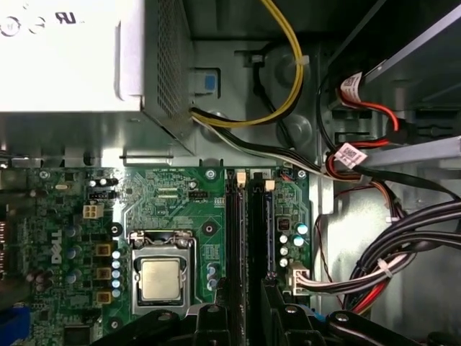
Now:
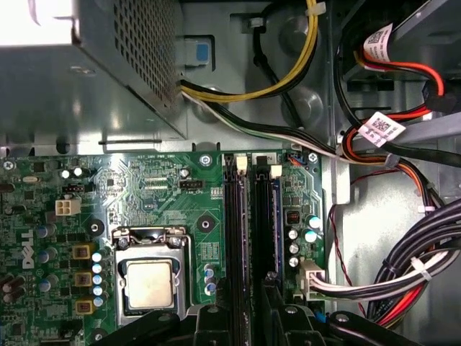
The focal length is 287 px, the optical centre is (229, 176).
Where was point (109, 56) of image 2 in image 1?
[155, 110]
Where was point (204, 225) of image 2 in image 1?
[208, 230]
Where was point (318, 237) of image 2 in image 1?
[304, 242]
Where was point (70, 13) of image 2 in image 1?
[139, 92]
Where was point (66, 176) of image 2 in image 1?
[93, 185]
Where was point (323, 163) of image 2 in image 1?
[311, 179]
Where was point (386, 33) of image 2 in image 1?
[357, 79]
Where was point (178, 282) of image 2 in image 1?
[184, 278]
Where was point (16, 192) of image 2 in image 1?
[48, 198]
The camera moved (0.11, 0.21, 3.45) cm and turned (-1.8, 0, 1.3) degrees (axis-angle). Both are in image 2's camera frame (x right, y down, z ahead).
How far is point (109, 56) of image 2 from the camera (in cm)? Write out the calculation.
Same point in image 1: (155, 110)
Lens distortion: small
With the camera's turn undone = (155, 110) rotated by (1.8, 0, -1.3) degrees = (153, 102)
Parallax in y = 102 − 56 = 46 px
Pixels from centre = 102 − 176 = -74 px
Depth = (focal length × move down − pixels from centre × move ahead) ÷ parallax = (287 × 0.21 − (-74) × 3.45) ÷ 46 = (60.27 − (-255.3)) ÷ 46 = 315.57 ÷ 46 = 6.9 cm
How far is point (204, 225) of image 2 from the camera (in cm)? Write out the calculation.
Same point in image 1: (208, 230)
Lens distortion: small
With the camera's turn undone = (208, 230) rotated by (1.8, 0, -1.3) degrees = (209, 221)
Parallax in x = 209 − 204 = 5 px, too small to triangulate
Estimated depth ≈ 19.5 cm
